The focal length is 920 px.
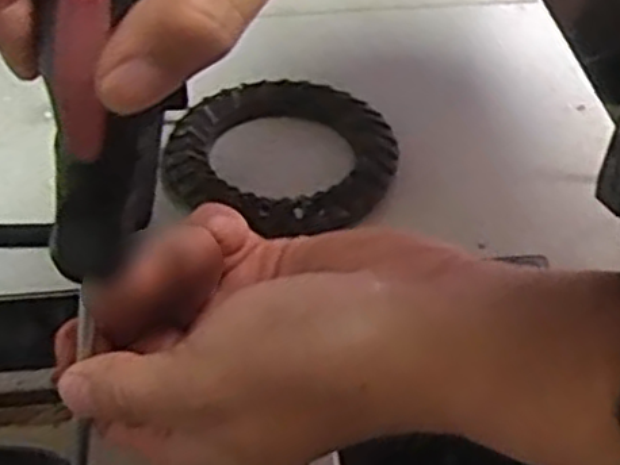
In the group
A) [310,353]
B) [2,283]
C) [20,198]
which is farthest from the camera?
[20,198]

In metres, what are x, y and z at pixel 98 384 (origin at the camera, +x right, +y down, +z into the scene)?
(-0.062, 0.045, 0.266)

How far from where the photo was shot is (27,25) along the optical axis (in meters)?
0.22

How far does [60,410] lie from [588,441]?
0.24 m

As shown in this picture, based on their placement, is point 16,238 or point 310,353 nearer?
point 310,353

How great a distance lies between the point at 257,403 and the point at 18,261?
24.9 centimetres

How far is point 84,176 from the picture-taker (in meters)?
0.23

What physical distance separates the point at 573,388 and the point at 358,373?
5.2 cm

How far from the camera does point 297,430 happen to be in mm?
240

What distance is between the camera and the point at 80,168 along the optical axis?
0.23m

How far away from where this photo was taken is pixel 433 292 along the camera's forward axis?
0.24 metres

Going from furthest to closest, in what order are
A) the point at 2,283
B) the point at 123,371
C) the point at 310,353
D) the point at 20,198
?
1. the point at 20,198
2. the point at 2,283
3. the point at 123,371
4. the point at 310,353

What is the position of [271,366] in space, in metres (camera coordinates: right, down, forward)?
(-0.010, 0.034, 0.232)

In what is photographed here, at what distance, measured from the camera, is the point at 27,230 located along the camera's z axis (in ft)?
1.49

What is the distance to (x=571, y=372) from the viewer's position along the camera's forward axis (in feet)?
0.71

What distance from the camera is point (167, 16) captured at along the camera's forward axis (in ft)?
0.67

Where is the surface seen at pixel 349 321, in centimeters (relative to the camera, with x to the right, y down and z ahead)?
(1.0, 2.3, 23.7)

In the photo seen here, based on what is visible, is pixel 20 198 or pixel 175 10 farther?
pixel 20 198

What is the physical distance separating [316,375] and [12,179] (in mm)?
310

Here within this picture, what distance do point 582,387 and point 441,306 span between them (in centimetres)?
4.1

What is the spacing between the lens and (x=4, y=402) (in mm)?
378

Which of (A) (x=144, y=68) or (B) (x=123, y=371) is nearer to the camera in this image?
(A) (x=144, y=68)

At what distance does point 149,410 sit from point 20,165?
28.2 centimetres
